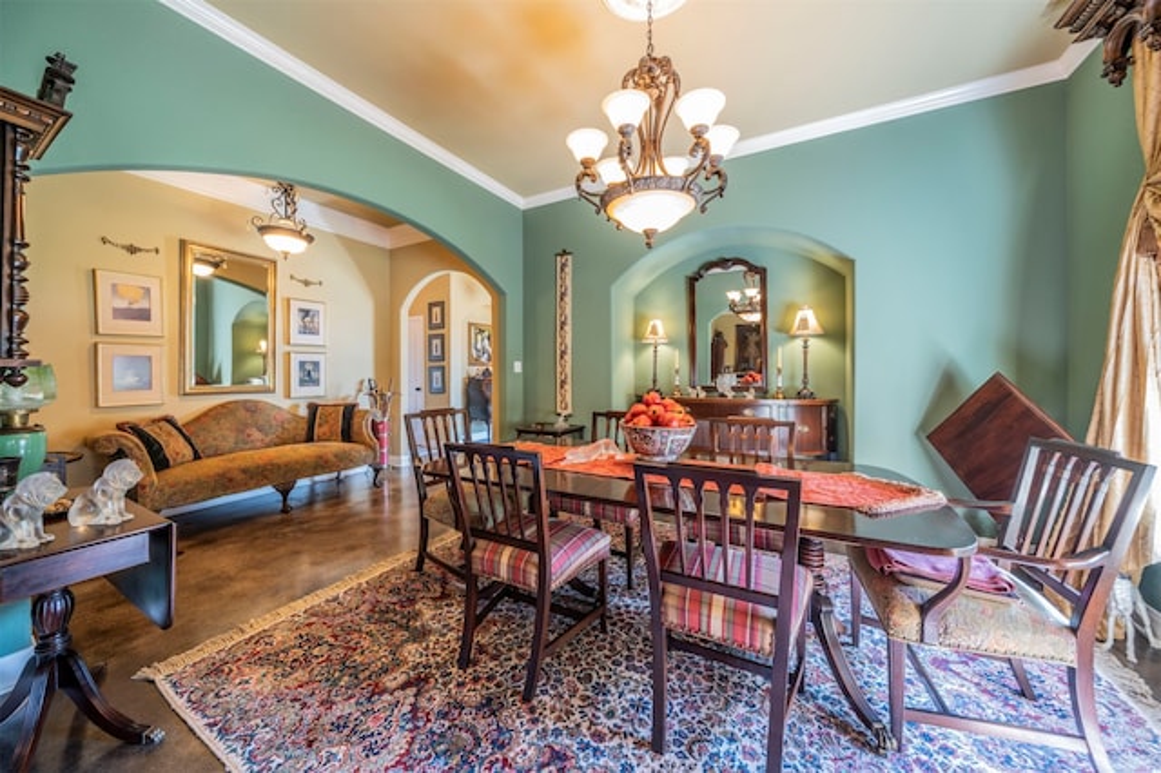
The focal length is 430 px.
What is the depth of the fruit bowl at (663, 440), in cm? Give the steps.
Opposite edges: (623, 432), (695, 432)
Actual span ≈ 32.7 cm
Apparent span = 695 - 623 = 72 px
Depth = focal length × actual span / apparent span = 430 × 32.7 / 72 = 195.3 cm
